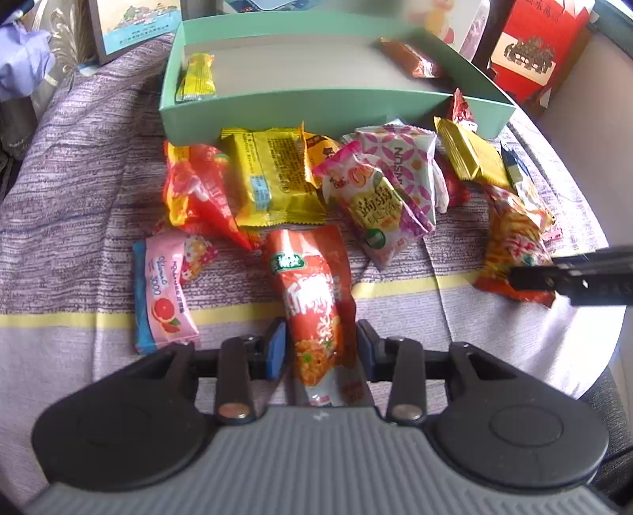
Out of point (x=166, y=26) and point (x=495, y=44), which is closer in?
Point (x=166, y=26).
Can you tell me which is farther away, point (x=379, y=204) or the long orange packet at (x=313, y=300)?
Point (x=379, y=204).
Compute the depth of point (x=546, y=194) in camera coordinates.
279 millimetres.
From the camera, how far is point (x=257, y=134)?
211 millimetres.
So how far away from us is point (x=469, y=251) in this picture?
219 millimetres.
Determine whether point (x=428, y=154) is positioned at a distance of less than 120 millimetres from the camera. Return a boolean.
False
